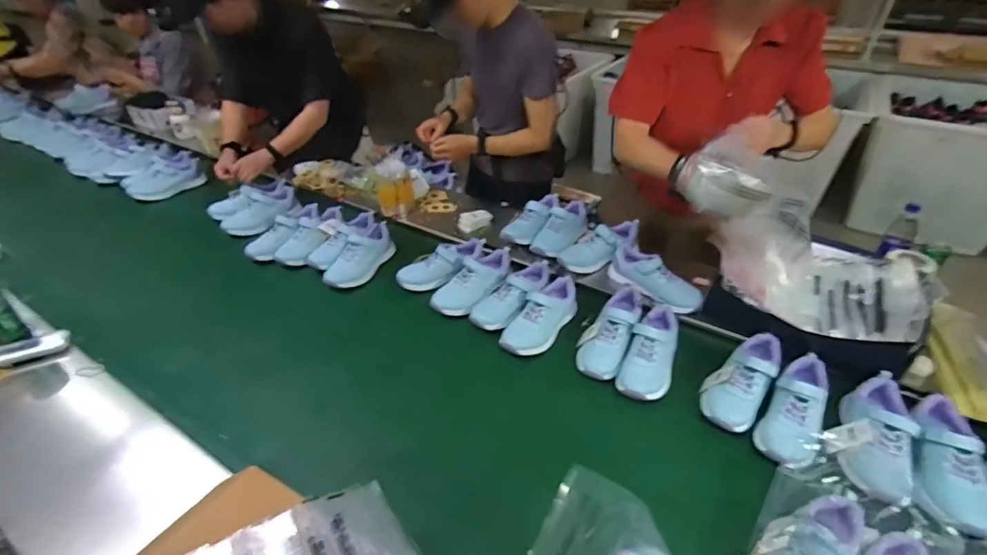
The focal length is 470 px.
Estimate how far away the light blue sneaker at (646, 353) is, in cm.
97.1
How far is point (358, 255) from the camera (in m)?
1.219
